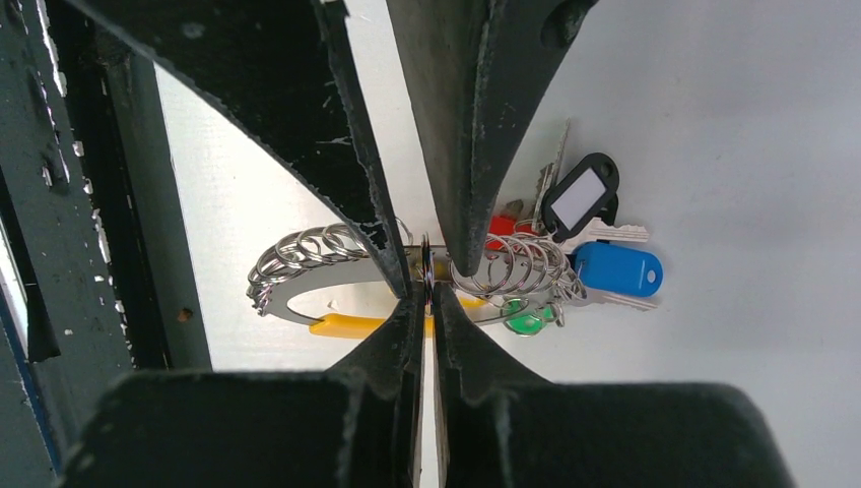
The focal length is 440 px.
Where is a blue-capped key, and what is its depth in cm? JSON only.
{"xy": [619, 269], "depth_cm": 19.7}
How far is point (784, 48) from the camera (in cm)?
18.8
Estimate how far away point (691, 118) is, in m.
0.197
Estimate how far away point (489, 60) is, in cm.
6.2
